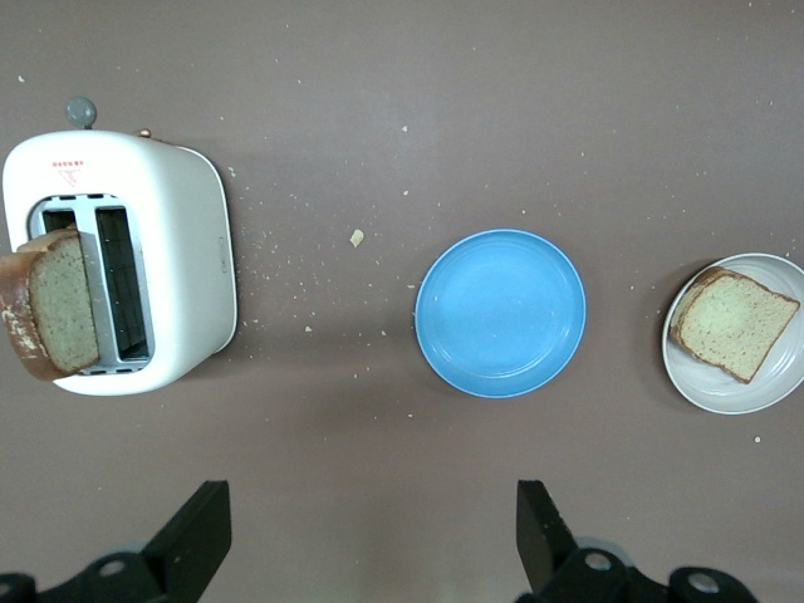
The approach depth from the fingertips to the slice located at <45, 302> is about 0.187 m.
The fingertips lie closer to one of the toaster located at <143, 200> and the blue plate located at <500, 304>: the toaster.
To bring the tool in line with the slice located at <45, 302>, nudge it left.
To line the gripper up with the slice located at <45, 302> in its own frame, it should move 0.249 m to the left and 0.050 m up.
